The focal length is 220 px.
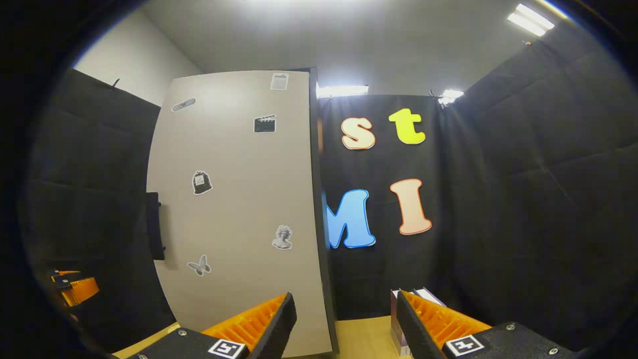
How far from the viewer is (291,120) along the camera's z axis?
1.498ft

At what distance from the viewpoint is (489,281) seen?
55.3cm

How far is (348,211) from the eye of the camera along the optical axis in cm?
91.1

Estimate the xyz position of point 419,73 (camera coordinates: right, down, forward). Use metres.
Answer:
(1.133, -1.495, 2.046)

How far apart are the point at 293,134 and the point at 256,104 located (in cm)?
14.9

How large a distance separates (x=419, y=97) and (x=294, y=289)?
1.309m

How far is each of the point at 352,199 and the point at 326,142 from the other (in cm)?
35.7

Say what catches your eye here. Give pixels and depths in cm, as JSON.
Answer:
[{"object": "door", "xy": [236, 222], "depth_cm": 41.1}]

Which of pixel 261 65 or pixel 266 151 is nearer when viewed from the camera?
pixel 266 151

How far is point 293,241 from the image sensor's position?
0.396 metres

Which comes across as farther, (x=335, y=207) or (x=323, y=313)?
(x=335, y=207)

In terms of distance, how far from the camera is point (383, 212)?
899mm

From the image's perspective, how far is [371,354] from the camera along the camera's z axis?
0.422 metres

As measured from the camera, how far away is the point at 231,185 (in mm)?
433

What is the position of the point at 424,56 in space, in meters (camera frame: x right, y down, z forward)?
(1.094, -1.608, 1.774)

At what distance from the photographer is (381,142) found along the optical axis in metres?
1.030

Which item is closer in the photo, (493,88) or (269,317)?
(269,317)

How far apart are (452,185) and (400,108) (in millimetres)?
573
